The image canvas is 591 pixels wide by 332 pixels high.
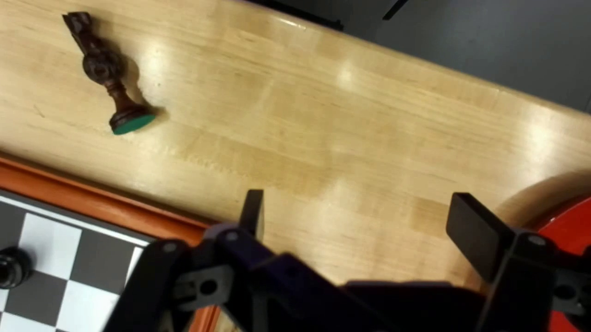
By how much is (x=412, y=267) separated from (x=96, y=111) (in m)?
0.268

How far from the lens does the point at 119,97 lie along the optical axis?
232 millimetres

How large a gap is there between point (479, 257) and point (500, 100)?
0.167m

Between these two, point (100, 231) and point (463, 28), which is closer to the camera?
point (100, 231)

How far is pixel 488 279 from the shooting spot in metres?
0.130

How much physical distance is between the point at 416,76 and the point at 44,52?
0.892ft

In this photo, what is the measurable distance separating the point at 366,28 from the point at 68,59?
109.2 cm

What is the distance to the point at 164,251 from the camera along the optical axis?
0.337 ft

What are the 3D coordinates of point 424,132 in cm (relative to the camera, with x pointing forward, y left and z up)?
(25.6, -9.7, 2.6)

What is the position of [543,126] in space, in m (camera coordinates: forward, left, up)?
(0.256, -0.187, 0.030)

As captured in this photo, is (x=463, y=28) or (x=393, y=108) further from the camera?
(x=463, y=28)

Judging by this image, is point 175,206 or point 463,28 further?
point 463,28

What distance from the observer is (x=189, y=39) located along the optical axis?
0.809 feet

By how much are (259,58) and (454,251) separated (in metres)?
0.210

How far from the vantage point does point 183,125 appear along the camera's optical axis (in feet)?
0.833

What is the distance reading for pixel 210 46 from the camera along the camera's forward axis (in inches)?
9.75

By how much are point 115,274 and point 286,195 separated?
136 millimetres

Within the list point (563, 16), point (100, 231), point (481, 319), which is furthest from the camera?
point (563, 16)

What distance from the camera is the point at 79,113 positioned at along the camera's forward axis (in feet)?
0.824

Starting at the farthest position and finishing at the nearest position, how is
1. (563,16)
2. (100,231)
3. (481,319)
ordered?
(563,16)
(100,231)
(481,319)

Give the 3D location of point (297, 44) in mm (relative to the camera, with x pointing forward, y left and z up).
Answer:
(249, -1, 90)

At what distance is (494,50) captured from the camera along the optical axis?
1.210 meters

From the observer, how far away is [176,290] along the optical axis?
9.3 centimetres
